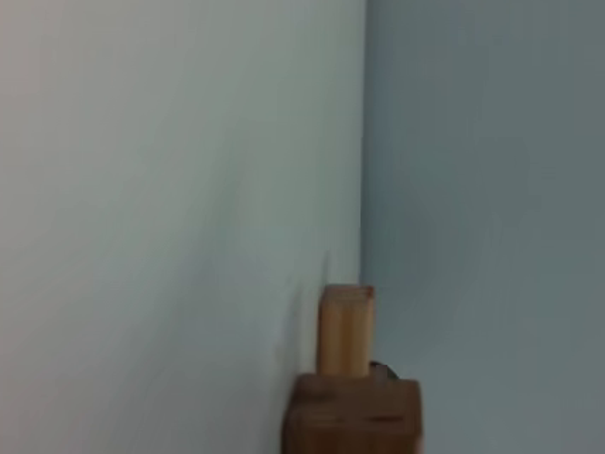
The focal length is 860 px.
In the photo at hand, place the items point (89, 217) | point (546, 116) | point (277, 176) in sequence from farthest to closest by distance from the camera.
point (546, 116)
point (277, 176)
point (89, 217)

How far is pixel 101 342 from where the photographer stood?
0.082m

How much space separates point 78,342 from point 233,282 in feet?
0.212

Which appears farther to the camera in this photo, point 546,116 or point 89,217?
point 546,116

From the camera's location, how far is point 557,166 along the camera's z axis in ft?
1.533

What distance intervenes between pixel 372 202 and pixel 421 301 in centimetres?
6.9

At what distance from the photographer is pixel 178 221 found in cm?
10.7

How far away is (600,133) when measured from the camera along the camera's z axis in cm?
45.8

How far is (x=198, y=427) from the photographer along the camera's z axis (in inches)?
4.69

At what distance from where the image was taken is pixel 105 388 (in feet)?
0.273

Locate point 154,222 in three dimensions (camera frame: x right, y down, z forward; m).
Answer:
(-0.017, 0.000, 0.097)

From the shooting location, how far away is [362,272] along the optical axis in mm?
506

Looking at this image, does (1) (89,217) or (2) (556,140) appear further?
(2) (556,140)

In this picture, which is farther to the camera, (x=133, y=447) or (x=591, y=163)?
(x=591, y=163)

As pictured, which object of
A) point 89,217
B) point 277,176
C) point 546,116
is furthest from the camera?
point 546,116

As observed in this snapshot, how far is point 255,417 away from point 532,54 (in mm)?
334

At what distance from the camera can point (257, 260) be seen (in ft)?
0.527

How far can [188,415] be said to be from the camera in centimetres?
11.4

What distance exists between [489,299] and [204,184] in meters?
0.407

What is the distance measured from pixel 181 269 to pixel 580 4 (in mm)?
377

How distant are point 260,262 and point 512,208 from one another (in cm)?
33.9

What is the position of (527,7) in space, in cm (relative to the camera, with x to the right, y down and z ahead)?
(11.3, -11.0, 43.7)

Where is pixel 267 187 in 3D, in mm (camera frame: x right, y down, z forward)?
(-7, -8, 170)
